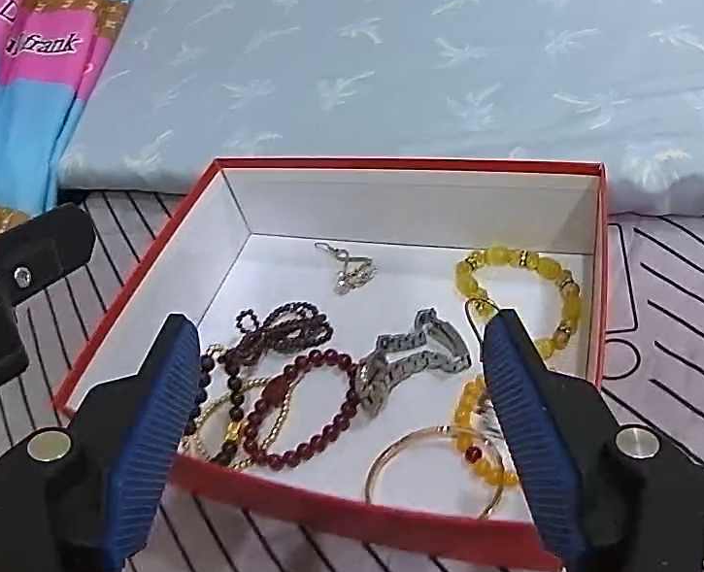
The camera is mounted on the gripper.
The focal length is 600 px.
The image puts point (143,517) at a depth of 8 cm.
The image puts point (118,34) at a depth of 62 cm.
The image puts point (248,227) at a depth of 40 cm.
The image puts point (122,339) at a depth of 30 cm.
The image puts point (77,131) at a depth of 49 cm.
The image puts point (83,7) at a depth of 57 cm.
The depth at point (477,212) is 32 cm.
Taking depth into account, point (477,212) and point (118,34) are 51 cm apart.
